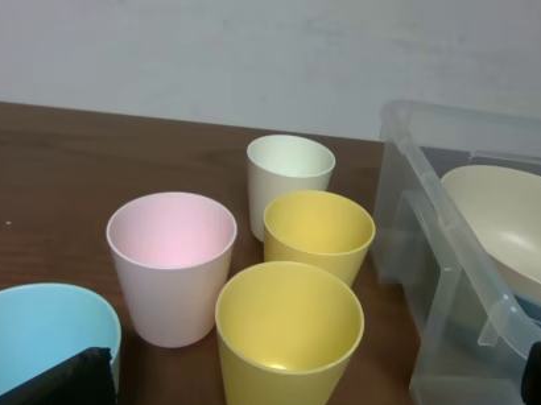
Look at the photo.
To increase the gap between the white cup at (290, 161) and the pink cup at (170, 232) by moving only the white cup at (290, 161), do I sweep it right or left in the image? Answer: Right
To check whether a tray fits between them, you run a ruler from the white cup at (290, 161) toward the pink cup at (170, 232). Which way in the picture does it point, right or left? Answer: Left
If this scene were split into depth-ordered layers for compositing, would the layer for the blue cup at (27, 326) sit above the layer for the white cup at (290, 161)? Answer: Yes
